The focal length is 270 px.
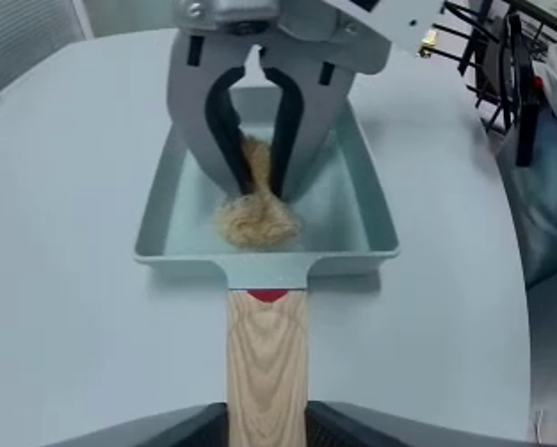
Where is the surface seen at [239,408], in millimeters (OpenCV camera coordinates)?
(-16, 75, 92)

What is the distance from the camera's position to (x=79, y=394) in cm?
11.9

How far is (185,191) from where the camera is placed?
8.71 inches

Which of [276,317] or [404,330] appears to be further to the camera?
[404,330]

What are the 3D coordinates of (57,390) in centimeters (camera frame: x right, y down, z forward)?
(-14.1, 10.0, 11.8)

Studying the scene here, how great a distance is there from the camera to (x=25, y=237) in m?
0.189

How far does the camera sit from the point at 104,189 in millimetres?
223

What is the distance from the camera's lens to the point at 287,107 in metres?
0.159

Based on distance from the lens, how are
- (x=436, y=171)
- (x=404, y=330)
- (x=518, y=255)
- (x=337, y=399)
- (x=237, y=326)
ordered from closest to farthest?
(x=237, y=326), (x=337, y=399), (x=404, y=330), (x=518, y=255), (x=436, y=171)

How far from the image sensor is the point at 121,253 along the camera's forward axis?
0.183m

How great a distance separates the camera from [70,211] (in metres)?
0.208

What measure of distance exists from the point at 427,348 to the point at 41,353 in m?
0.263

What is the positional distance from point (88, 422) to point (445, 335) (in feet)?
0.779

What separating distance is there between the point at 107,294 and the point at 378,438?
182 millimetres

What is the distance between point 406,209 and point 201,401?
21.5 centimetres

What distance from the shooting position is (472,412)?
0.123 metres

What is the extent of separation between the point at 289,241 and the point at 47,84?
57.1 cm

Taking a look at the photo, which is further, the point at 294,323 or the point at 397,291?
the point at 397,291

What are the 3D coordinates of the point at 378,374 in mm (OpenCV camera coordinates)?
(61, 89, 140)

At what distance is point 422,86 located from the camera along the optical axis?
0.377 m

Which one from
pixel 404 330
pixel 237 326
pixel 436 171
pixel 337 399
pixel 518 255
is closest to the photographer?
pixel 237 326

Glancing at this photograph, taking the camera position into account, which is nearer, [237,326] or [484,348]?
[237,326]

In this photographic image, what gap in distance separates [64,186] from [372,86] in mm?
393
